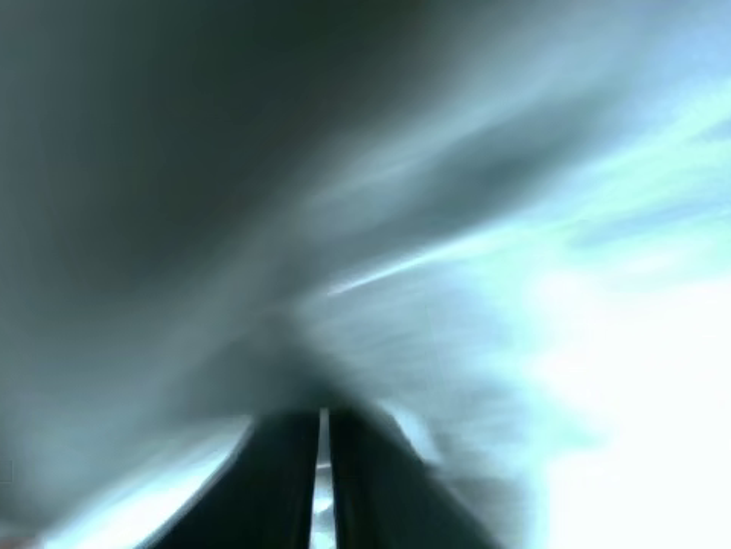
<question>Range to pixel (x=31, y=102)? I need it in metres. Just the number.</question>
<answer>0.083</answer>
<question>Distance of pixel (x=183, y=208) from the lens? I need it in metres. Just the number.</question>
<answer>0.095</answer>
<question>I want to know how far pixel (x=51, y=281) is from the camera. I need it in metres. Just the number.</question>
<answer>0.100</answer>
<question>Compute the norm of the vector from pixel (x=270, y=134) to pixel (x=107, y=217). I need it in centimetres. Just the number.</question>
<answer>3.7</answer>
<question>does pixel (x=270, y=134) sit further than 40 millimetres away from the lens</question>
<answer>Yep</answer>
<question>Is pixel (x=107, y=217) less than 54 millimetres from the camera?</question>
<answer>Nope</answer>
